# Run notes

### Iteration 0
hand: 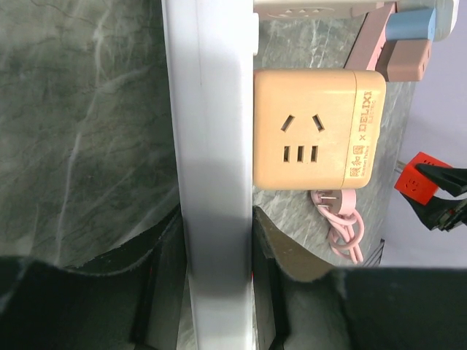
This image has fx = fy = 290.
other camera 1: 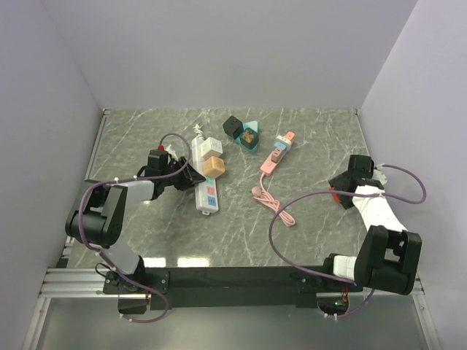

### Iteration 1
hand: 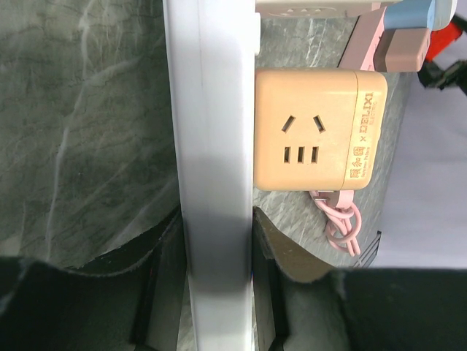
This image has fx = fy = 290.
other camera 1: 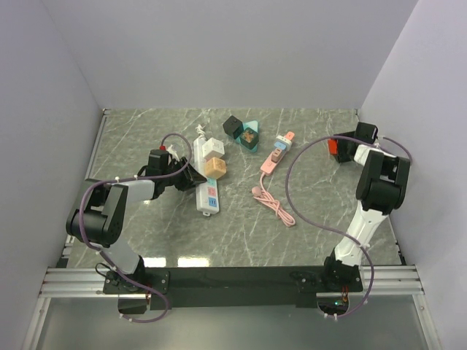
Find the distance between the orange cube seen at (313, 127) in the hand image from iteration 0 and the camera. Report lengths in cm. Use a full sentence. Looking through the camera, the orange cube seen at (313, 127) in the hand image from iteration 0 is about 12.5 cm away.
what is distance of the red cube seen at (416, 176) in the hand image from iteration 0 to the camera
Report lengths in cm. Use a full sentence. The red cube seen at (416, 176) in the hand image from iteration 0 is at a depth of 48.4 cm.
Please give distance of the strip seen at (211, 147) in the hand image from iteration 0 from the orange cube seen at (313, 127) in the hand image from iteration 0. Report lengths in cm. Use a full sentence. The strip seen at (211, 147) in the hand image from iteration 0 and the orange cube seen at (313, 127) in the hand image from iteration 0 sit about 4.8 cm from each other.
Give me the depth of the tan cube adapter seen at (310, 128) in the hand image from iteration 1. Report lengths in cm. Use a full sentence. The camera sees the tan cube adapter seen at (310, 128) in the hand image from iteration 1 at a depth of 12.5 cm.
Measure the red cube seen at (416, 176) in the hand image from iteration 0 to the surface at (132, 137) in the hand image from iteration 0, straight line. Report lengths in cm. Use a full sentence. Going straight from the red cube seen at (416, 176) in the hand image from iteration 0 to the surface at (132, 137) in the hand image from iteration 0 covers 49.7 cm.
